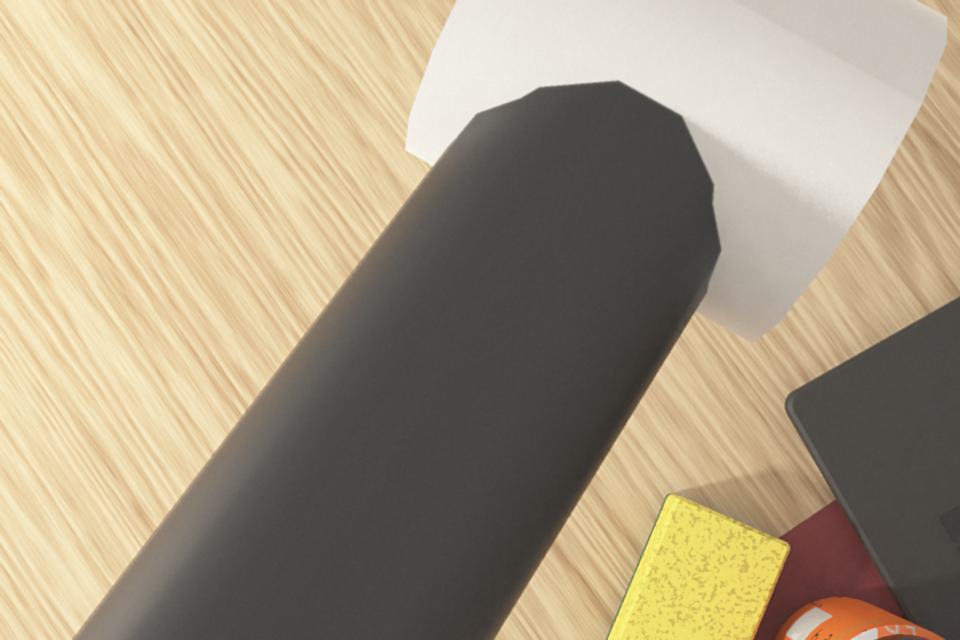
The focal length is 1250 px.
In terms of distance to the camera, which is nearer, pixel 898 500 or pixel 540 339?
pixel 540 339

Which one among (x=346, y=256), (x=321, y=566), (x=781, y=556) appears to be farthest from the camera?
(x=346, y=256)

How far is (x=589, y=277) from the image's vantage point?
231 millimetres

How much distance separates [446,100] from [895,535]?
509 millimetres

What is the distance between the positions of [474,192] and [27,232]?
536 millimetres

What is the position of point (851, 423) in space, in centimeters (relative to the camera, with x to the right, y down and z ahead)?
(20.4, 5.7, 68.6)

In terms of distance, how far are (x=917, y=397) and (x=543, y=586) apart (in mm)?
231

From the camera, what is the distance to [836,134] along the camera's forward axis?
24.2 cm

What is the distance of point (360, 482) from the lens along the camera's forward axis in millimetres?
210

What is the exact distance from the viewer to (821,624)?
0.64 meters

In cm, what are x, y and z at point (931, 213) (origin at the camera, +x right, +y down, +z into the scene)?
(25.7, -6.1, 71.0)

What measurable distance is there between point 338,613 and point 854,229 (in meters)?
0.57

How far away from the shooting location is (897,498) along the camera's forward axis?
2.240 ft

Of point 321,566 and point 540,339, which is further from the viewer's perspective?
point 540,339

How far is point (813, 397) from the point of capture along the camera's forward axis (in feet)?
2.25

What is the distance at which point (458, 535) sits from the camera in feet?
0.70

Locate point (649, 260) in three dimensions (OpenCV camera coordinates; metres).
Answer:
(0.032, -0.011, 0.238)

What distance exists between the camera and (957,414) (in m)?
0.69

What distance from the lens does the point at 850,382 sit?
2.257 feet

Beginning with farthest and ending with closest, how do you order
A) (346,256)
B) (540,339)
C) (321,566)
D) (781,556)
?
(346,256) → (781,556) → (540,339) → (321,566)

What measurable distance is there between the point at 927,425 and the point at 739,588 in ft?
0.46

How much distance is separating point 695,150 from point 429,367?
72 mm
